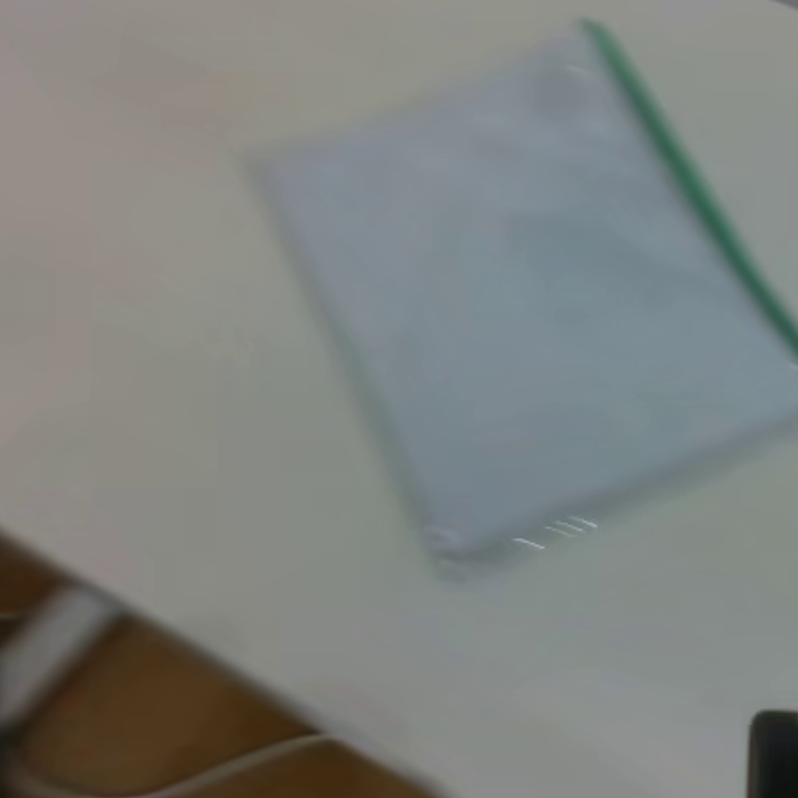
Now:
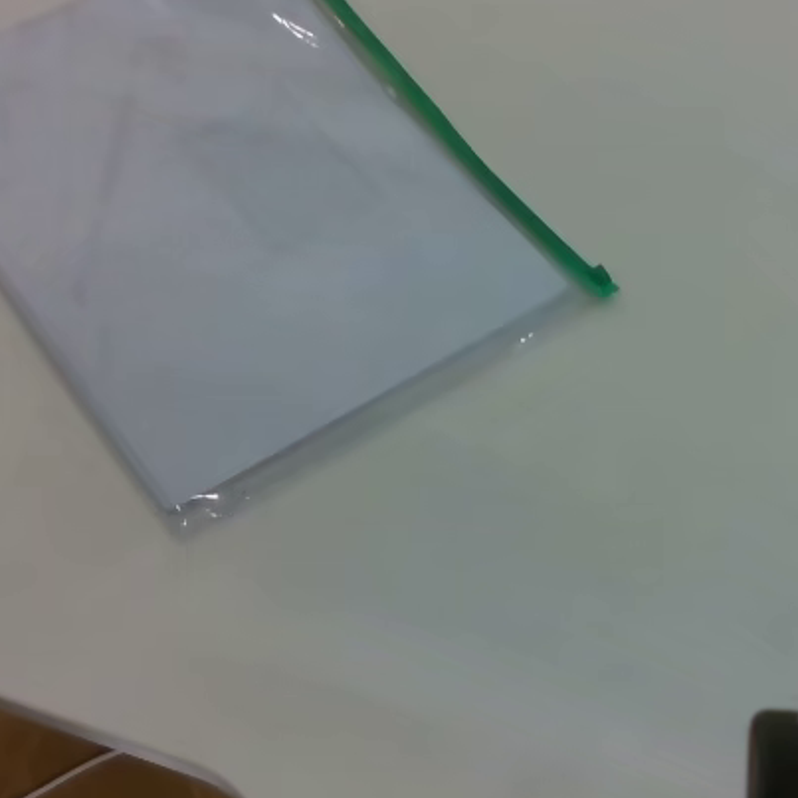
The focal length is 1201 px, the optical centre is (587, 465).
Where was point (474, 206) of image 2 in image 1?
[744, 314]
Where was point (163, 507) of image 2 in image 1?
[437, 550]
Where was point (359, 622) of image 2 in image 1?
[596, 679]
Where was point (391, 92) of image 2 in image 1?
[682, 200]
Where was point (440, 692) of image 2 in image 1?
[659, 755]
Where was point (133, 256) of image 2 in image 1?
[445, 324]
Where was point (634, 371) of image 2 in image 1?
out of view
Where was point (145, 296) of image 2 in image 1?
[451, 360]
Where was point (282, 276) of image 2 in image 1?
[567, 357]
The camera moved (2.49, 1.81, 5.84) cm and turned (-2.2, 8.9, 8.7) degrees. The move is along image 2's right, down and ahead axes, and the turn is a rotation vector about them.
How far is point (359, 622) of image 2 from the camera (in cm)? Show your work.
Same point in image 1: (596, 679)
Lens distortion: small
Without the rotation = (596, 679) rotated by (2.2, -8.9, -8.7) degrees = (438, 644)
Disparity in x = 438 - 359 = 79 px
Pixels from centre = 438 - 587 = -149 px
Depth = (focal length × move right - pixels from centre × move ahead) / disparity = (1201 × 2.49 - (-149) × 5.84) / 79 = (2990.49 - (-870.16)) / 79 = 3860.65 / 79 = 48.9 cm
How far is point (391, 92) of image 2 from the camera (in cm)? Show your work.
Same point in image 1: (682, 200)
Lens distortion: small
Without the rotation = (682, 200) rotated by (2.2, -8.9, -8.7) degrees = (450, 153)
Disparity in y = 153 - 92 = 61 px
Pixels from centre = 153 - 465 = -312 px
Depth = (focal length × move down - pixels from centre × move ahead) / disparity = (1201 × 1.81 - (-312) × 5.84) / 61 = (2173.81 - (-1822.08)) / 61 = 3995.89 / 61 = 65.5 cm
